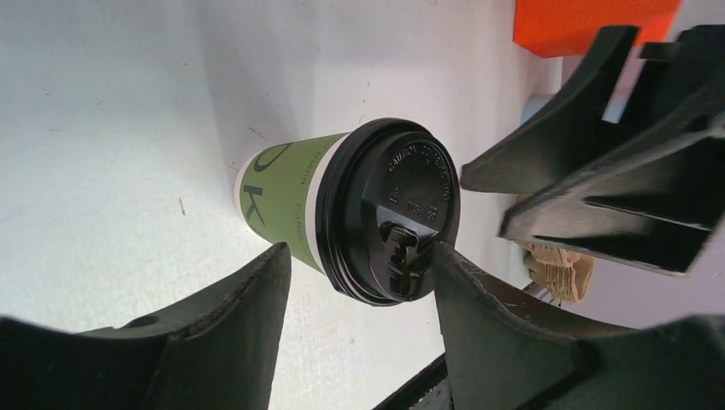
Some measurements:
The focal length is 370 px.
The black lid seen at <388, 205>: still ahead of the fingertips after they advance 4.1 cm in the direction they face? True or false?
False
